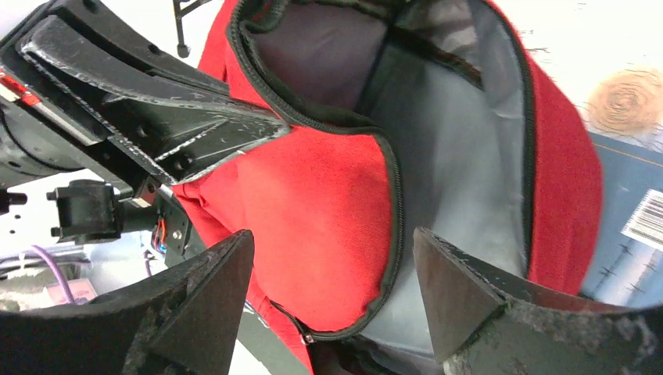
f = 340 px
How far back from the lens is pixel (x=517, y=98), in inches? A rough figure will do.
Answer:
7 in
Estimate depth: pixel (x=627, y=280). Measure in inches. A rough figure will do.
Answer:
8 in
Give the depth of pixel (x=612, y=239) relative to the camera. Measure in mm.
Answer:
209 mm
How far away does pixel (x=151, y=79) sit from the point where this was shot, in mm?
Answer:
172 mm
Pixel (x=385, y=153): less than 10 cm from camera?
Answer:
no
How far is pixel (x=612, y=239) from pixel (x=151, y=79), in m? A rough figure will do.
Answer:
0.28 m
